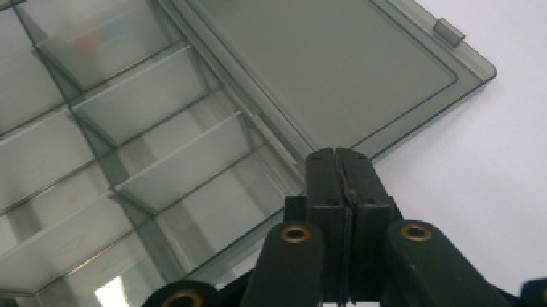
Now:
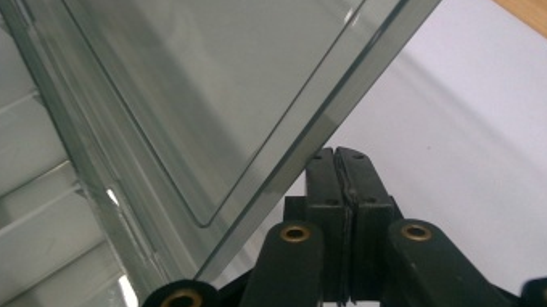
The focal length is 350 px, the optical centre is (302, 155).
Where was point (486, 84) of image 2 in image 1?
[522, 35]
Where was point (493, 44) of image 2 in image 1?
[526, 2]
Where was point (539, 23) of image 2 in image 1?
out of view
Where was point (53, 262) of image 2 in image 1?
[196, 178]
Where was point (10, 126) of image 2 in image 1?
[160, 71]
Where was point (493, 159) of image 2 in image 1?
[530, 96]
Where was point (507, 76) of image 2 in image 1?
[539, 28]
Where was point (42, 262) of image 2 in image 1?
[191, 176]
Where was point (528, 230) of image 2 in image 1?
out of view
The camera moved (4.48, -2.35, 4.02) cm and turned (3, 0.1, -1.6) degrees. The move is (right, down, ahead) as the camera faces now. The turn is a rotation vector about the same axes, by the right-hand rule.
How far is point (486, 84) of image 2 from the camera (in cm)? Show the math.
In image 1: (522, 35)
Lens distortion: small
Without the rotation = (522, 35) rotated by (-3, -0.1, 1.6) degrees = (521, 61)
Parallax in x = 521 - 486 = 35 px
Pixels from centre = 521 - 302 = 219 px
Depth = (focal length * move right - pixels from centre * move ahead) / parallax = (350 * 4.48 - 219 * 4.02) / 35 = (1568 - 880.38) / 35 = 687.62 / 35 = 19.6 cm
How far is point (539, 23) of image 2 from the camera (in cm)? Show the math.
In image 1: out of view, so can't triangulate
Depth by eye: about 23.8 cm
